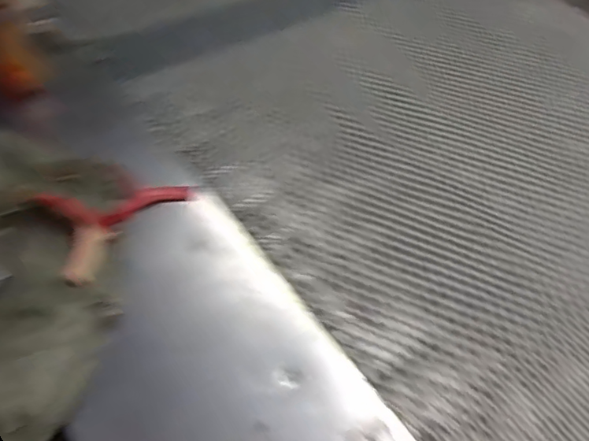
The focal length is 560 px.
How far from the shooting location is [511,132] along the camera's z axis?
31.74 inches

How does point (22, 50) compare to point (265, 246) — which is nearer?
point (265, 246)

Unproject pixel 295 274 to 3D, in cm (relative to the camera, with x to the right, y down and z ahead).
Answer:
(0.1, 6.1, 62.7)

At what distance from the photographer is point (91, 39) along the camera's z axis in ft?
2.814

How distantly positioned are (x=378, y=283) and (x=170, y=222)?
0.243m

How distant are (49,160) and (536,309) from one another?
0.565 meters

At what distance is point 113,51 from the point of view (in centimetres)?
92.8

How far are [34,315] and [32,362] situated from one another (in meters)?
0.051

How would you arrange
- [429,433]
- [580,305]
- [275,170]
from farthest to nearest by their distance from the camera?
[275,170] > [580,305] > [429,433]

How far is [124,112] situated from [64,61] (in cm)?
19.4

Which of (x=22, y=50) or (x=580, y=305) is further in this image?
(x=22, y=50)

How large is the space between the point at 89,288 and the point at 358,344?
11.00 inches

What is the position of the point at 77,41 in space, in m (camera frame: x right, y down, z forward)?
(-0.330, -0.273, 0.849)

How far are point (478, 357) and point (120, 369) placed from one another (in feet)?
1.150

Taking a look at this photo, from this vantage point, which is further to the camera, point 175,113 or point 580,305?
point 175,113

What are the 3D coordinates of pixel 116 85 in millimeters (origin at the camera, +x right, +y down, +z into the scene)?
(-257, -194, 803)

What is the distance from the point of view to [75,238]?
0.605 metres

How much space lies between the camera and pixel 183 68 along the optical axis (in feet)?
2.980

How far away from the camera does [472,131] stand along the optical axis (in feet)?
2.671

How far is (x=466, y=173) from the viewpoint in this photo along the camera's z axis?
0.749 metres

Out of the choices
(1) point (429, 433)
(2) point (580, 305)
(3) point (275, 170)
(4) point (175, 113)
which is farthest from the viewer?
(4) point (175, 113)

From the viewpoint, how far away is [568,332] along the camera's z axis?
58.6 centimetres

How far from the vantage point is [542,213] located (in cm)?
70.1
